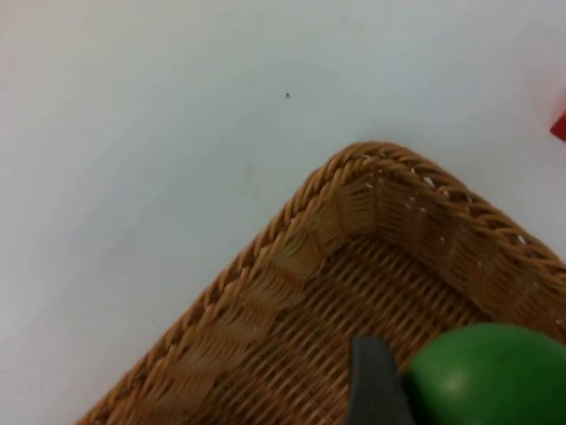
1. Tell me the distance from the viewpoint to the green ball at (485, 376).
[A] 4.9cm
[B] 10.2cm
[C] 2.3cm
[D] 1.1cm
B
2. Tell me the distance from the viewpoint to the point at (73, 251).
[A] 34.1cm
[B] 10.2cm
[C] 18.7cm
A
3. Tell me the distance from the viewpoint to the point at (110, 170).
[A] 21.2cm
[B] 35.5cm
B
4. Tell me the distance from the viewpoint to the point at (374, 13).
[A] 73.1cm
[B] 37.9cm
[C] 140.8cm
B
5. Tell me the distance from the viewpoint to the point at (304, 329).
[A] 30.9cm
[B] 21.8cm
A
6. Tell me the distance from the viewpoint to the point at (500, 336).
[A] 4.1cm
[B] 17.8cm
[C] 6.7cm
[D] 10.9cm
D
